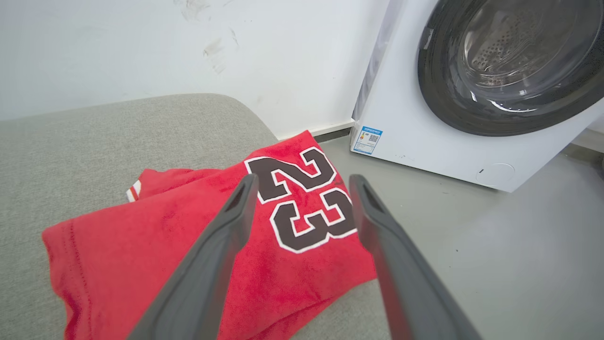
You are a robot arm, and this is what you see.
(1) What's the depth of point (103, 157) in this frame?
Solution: ~240 mm
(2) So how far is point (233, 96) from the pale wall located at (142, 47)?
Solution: ~210 mm
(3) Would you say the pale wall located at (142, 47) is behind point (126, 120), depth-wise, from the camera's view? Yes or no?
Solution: Yes
